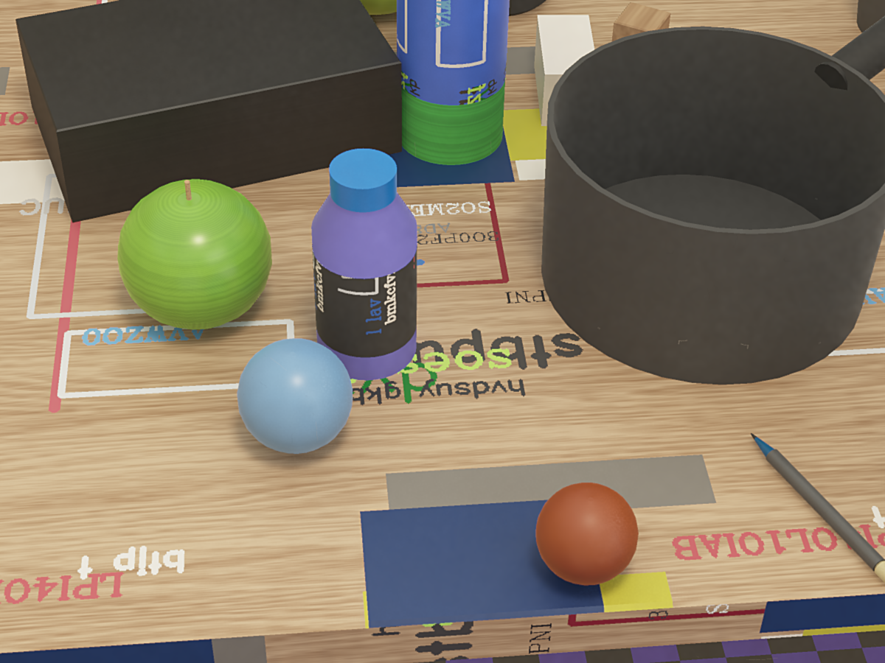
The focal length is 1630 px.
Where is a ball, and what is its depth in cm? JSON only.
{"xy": [294, 395], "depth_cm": 70.6}
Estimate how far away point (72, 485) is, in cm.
72.5
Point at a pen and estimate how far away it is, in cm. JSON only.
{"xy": [824, 508], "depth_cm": 71.3}
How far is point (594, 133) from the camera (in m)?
0.852
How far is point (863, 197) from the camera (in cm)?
82.4
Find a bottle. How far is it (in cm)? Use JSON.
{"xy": [366, 267], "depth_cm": 73.0}
